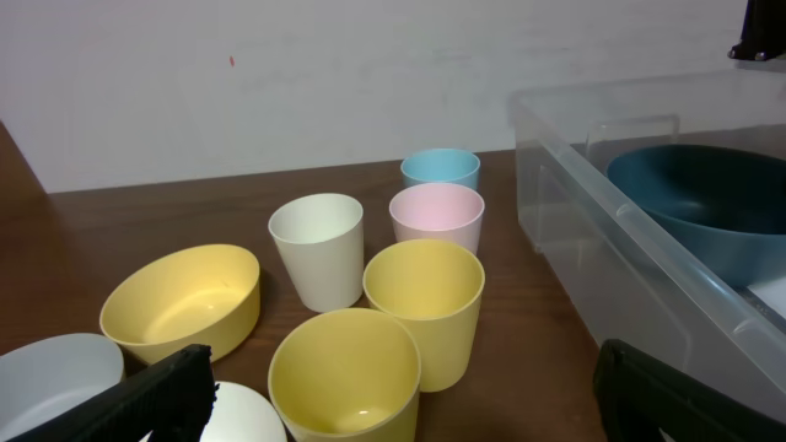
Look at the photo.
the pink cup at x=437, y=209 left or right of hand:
right
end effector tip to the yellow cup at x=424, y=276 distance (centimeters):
20.0
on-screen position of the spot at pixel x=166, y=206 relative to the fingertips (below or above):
above
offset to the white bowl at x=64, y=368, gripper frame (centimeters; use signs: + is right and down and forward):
-24.3, 15.2, 14.1
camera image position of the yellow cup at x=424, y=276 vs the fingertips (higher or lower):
higher
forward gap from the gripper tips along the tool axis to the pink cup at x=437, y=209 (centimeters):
25.4
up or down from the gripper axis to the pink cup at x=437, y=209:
down
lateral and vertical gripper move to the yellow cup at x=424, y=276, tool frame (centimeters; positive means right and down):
2.1, 9.3
